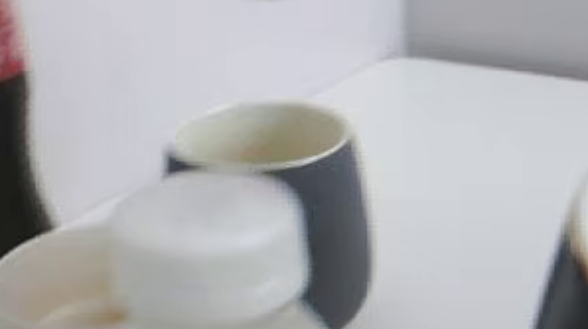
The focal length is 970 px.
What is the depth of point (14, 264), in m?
0.30
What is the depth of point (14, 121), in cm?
40.7
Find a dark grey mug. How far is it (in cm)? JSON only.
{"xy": [306, 131], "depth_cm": 41.8}
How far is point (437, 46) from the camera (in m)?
0.76
